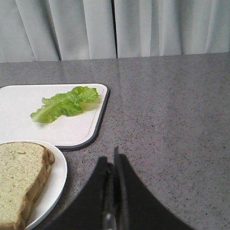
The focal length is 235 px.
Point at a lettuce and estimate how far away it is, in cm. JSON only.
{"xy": [67, 103], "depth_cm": 51.5}
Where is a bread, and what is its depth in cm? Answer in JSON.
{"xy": [1, 180], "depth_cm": 32.8}
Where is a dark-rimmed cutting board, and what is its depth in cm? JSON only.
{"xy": [14, 120], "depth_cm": 51.2}
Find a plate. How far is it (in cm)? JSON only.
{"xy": [55, 180], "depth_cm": 35.1}
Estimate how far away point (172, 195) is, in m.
0.324
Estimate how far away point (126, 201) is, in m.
0.075
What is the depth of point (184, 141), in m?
0.410
